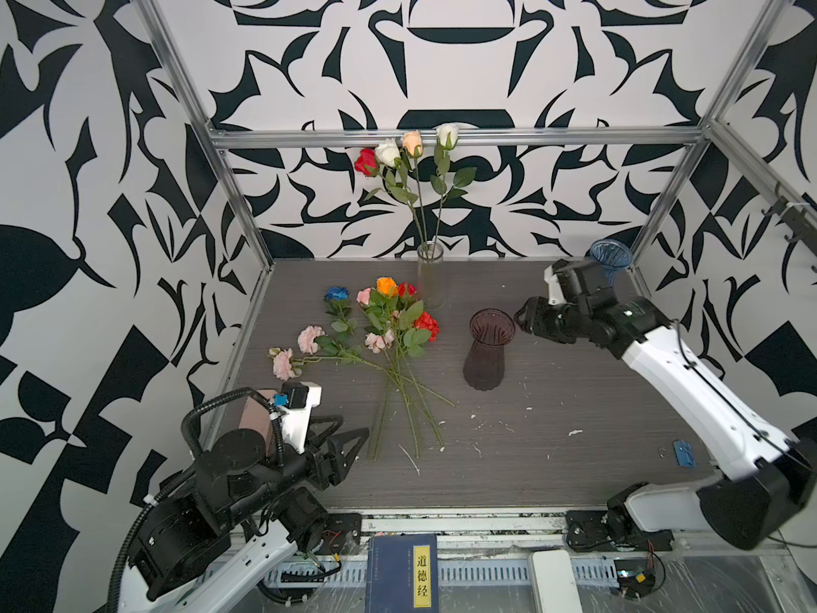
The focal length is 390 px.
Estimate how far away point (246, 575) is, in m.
0.584
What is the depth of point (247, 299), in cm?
120.8
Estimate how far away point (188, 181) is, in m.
0.899
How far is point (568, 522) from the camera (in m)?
0.760
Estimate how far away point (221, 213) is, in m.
1.053
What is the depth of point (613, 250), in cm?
99.6
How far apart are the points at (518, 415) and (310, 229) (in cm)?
81.3
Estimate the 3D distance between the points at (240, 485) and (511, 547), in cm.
54.3
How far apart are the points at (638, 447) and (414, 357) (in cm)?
55.8
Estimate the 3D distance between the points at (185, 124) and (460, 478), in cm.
101.5
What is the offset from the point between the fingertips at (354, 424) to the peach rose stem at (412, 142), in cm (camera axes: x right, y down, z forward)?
8.1, -56.2, 25.7
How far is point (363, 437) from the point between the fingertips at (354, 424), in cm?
4.0
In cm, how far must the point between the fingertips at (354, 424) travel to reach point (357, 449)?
5.2
